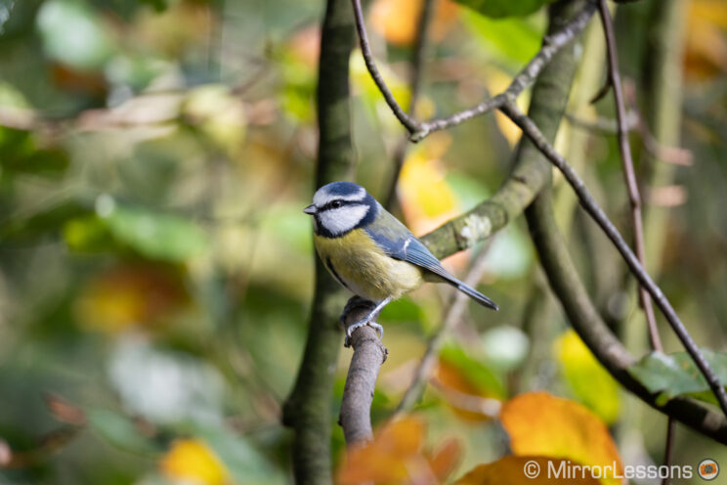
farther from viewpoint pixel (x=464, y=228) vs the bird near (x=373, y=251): bird near (x=373, y=251)
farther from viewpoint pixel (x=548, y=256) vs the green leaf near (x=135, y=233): green leaf near (x=135, y=233)
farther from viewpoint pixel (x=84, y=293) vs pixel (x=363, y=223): pixel (x=84, y=293)
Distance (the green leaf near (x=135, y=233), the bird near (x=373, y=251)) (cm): 15.5
